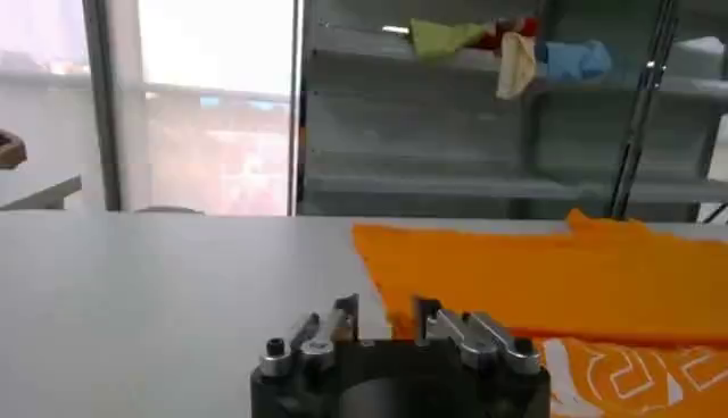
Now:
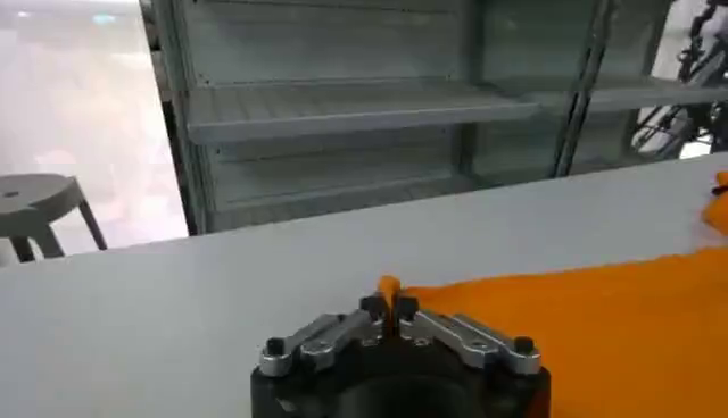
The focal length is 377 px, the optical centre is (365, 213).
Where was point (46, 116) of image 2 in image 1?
[192, 165]
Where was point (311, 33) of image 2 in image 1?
[397, 121]
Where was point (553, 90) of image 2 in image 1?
[598, 179]
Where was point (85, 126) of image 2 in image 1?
[216, 175]
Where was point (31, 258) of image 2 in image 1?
hidden
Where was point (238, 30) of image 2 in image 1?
[343, 115]
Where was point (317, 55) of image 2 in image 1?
[400, 137]
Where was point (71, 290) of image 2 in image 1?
[292, 226]
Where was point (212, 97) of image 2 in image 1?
[318, 160]
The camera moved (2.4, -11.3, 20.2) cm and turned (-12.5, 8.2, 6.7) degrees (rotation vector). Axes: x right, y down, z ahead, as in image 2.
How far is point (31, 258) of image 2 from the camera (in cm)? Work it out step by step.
Same point in image 1: hidden, so can't triangulate
Depth ~ 116.9 cm
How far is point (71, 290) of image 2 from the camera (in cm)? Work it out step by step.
Same point in image 1: (292, 226)
Lens distortion: small
Corrected for the turn = (292, 226) rotated by (12.5, -8.2, -6.7) degrees = (230, 154)
Shift in x = 230 - 71 = 159 px
Pixels from centre = 230 - 365 = -135 px
Depth = (focal length * move right - pixels from centre * move ahead) / shift = (377 * 2.4 - (-135) * 20.2) / 159 = (904.8 - (-2727)) / 159 = 3631.8 / 159 = 22.8 cm
